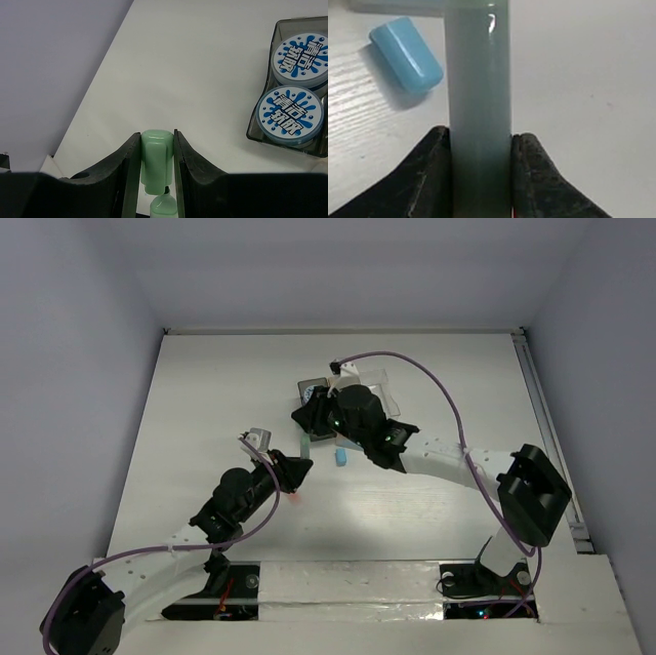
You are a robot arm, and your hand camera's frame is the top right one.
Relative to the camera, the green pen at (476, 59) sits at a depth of 4.6 inches.
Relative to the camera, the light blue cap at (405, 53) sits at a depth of 11.4 inches.
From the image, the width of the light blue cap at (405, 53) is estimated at 0.9 inches.
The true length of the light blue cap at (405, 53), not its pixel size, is 1.7 inches.
